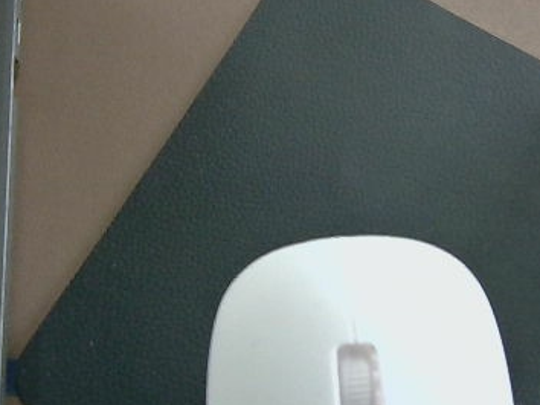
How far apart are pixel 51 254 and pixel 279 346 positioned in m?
0.092

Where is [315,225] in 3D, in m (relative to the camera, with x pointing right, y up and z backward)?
(0.013, -0.006, -0.200)

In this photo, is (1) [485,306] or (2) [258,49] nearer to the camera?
(1) [485,306]

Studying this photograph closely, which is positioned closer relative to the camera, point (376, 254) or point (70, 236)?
point (376, 254)

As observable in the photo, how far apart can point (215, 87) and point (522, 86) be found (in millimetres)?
93

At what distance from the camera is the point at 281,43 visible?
21.8 cm

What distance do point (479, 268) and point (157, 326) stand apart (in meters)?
0.090

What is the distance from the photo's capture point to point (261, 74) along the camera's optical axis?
216 millimetres

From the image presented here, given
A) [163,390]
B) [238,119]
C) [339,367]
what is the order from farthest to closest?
[238,119]
[163,390]
[339,367]

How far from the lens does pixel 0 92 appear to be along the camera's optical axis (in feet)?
0.694

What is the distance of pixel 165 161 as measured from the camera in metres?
0.209

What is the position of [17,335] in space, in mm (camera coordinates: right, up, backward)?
(-68, -36, -196)

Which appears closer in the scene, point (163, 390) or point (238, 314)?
point (238, 314)

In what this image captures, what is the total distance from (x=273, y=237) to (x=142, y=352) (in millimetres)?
47

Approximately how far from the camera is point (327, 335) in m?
0.135

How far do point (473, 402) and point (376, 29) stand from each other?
4.96 inches

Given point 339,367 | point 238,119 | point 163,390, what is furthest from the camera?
point 238,119

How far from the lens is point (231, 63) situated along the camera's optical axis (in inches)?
8.55

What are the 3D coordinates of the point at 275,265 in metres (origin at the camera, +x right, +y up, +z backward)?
(0.001, -0.013, -0.143)

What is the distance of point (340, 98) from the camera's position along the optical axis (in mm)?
212

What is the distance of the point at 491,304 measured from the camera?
7.54 inches

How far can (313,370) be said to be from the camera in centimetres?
13.4

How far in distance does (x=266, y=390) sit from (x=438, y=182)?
9.4 cm
